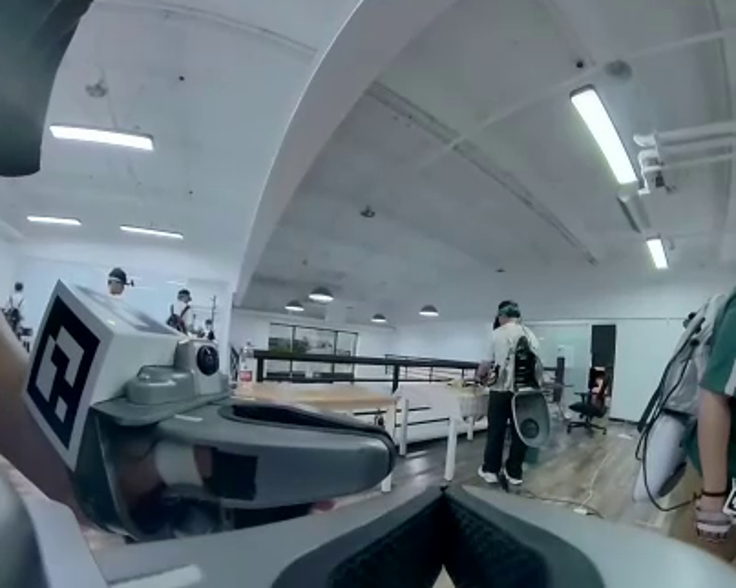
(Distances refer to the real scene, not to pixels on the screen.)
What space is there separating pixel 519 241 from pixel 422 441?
374.8 cm

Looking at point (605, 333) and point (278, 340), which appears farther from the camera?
point (278, 340)

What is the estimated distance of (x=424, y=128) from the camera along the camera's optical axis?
2.743 m

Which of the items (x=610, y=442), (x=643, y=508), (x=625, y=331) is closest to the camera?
(x=643, y=508)

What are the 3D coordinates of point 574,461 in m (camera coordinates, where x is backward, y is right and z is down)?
(-2.045, 2.152, 1.743)

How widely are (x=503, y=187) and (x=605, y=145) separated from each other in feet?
5.447

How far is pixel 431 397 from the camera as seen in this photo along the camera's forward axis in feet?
7.472

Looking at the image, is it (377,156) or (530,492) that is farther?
(377,156)

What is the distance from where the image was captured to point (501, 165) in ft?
9.801

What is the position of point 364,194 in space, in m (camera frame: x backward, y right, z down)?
(-4.087, -0.084, -1.434)

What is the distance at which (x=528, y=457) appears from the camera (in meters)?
2.203

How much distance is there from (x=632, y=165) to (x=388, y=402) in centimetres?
285.9

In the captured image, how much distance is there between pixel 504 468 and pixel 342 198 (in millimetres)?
4063

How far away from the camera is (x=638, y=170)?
1705 millimetres

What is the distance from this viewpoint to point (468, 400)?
2066mm

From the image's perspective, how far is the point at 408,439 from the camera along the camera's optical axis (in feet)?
9.273

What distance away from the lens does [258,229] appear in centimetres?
288.5

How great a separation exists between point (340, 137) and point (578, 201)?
3.116 metres

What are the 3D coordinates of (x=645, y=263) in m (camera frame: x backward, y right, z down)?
(-3.556, 4.937, -0.858)

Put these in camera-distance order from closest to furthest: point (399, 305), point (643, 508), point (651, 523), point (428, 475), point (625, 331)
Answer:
point (651, 523), point (643, 508), point (428, 475), point (625, 331), point (399, 305)

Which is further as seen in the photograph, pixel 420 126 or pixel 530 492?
pixel 420 126

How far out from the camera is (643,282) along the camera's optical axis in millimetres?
3538

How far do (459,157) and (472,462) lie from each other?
3.374 meters
